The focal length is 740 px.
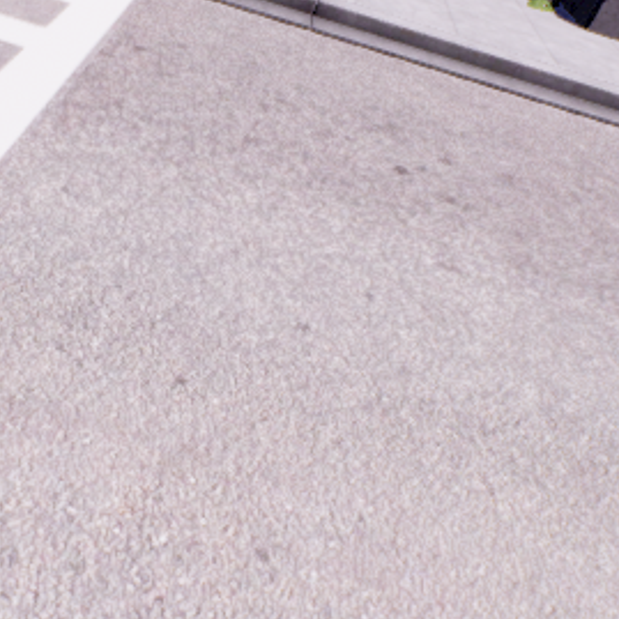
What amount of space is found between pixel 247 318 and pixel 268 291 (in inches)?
13.5

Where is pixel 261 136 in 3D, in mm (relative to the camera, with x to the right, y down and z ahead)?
(-458, -1529, 6372)

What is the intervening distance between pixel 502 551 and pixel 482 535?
0.37 ft

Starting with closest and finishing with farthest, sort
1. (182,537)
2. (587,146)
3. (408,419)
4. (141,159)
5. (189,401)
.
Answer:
1. (182,537)
2. (189,401)
3. (408,419)
4. (141,159)
5. (587,146)

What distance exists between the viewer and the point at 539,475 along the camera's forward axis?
4414mm

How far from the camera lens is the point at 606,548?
4187 mm

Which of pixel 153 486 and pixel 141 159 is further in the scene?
pixel 141 159

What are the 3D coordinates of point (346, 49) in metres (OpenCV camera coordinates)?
(0.39, -3.15, 8.82)

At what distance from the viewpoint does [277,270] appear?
196 inches

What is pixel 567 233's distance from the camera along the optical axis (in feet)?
22.6

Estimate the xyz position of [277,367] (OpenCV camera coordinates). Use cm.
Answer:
(-22, 31, 428)

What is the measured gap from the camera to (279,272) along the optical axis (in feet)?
16.3

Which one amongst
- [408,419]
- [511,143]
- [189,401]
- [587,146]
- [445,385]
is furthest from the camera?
[587,146]

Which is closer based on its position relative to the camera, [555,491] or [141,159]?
[555,491]

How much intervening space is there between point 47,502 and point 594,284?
15.6ft

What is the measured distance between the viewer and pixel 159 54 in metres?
7.01

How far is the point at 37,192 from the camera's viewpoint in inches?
184

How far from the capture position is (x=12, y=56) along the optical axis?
5.97 metres

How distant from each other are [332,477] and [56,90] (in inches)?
156

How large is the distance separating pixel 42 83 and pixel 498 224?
13.3 ft

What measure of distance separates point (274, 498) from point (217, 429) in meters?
0.45

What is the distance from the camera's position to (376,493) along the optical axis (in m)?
3.87

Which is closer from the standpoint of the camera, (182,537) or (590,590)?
(182,537)
